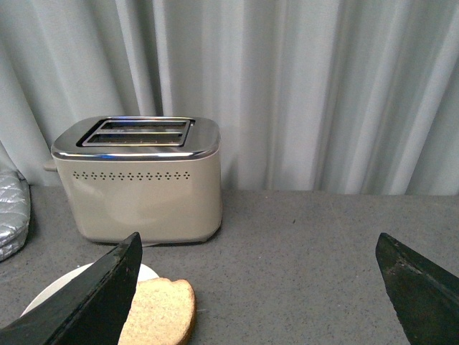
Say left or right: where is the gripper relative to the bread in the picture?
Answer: right
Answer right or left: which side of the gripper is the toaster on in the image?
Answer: left
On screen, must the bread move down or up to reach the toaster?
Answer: up
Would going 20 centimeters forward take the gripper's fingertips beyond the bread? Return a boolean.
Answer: True
